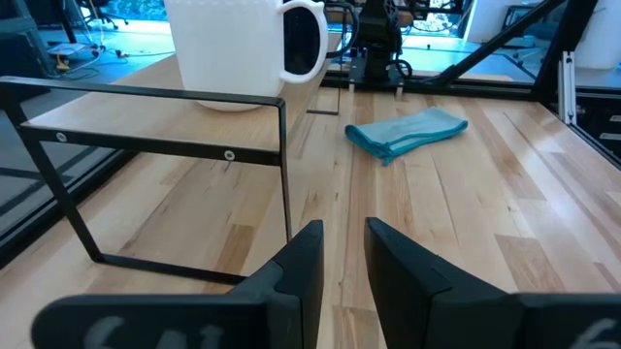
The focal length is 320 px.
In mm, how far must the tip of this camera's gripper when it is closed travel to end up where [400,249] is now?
32

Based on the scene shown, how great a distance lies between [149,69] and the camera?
0.345 m

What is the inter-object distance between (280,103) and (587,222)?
408mm

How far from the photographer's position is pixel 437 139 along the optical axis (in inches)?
20.91

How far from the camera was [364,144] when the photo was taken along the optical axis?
0.503 meters

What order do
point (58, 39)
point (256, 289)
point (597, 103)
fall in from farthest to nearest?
point (58, 39), point (597, 103), point (256, 289)

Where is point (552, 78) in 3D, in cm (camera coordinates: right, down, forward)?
(51.0, -21.3, 66.4)

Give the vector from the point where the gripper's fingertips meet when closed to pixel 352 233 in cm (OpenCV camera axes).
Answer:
(3.4, 4.3, 24.4)

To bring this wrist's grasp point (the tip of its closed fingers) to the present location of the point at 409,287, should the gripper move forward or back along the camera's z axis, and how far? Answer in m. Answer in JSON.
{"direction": "back", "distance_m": 0.043}

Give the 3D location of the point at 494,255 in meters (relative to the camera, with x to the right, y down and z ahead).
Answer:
(0.191, 0.082, 0.331)

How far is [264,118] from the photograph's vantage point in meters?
0.247

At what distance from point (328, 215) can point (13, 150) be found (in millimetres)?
2680

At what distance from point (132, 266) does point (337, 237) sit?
210 mm

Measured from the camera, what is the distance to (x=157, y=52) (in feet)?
12.626

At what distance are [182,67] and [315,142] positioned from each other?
30.7 cm

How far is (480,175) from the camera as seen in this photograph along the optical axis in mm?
453

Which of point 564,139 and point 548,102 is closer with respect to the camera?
point 564,139

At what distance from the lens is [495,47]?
2.144 feet

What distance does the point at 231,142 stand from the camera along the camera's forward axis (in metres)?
0.215

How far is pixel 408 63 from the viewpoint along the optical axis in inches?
28.83

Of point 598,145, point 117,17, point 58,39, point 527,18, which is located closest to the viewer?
point 598,145

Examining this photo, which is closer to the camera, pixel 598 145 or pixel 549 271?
pixel 549 271

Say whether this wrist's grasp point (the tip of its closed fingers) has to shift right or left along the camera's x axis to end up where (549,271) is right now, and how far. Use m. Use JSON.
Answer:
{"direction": "right", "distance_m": 0.228}

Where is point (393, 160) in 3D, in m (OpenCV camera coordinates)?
(0.122, -0.027, 0.483)

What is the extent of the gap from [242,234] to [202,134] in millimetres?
157

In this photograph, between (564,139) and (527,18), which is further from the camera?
(527,18)

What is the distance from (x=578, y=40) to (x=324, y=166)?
1.950 feet
